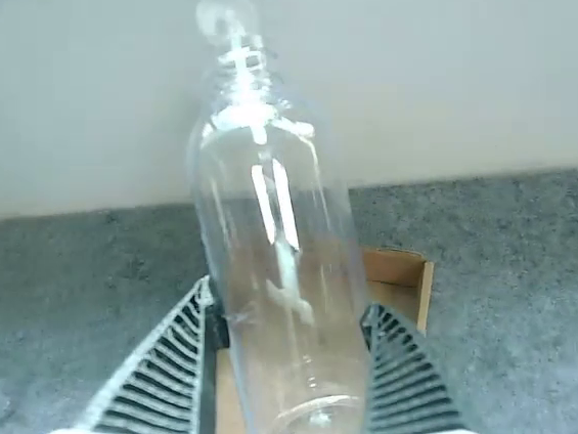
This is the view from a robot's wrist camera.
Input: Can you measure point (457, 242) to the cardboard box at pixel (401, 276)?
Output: 59 millimeters
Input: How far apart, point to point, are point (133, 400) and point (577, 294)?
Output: 323 millimeters
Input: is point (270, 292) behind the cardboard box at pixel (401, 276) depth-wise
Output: nope
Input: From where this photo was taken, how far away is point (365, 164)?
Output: 389 millimeters
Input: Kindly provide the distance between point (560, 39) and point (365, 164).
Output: 164 millimeters
